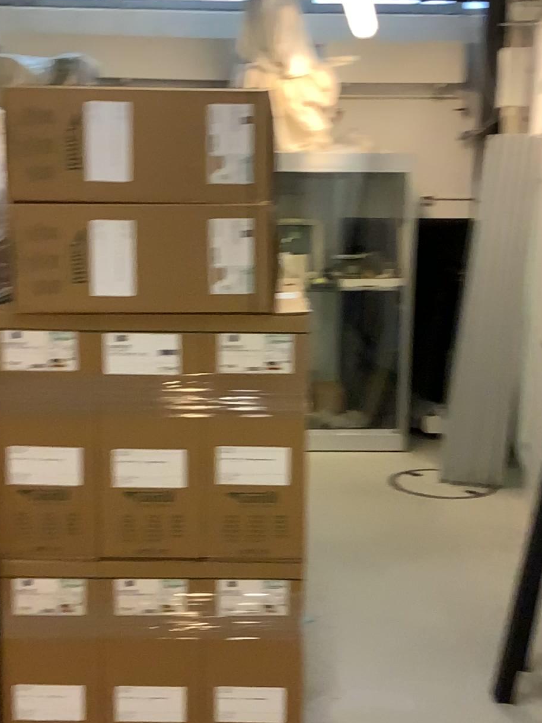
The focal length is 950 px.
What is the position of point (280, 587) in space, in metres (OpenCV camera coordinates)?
(0.02, 0.57, 2.36)

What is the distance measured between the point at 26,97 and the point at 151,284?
0.51m

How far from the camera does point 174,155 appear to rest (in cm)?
219

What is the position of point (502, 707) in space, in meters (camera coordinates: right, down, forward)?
(0.76, 1.13, 3.06)

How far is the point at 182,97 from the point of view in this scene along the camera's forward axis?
2.17 m

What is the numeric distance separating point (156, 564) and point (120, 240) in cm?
80

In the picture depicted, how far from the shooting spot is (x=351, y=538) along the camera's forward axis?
4.67m

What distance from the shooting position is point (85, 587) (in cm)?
236

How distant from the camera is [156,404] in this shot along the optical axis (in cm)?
228

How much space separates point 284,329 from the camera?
230 centimetres

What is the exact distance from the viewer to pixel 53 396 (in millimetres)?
2286

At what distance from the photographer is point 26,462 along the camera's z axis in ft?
7.60

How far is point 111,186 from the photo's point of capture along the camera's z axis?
2.20 m

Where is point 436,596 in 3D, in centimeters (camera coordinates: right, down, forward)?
(69, 99, 396)
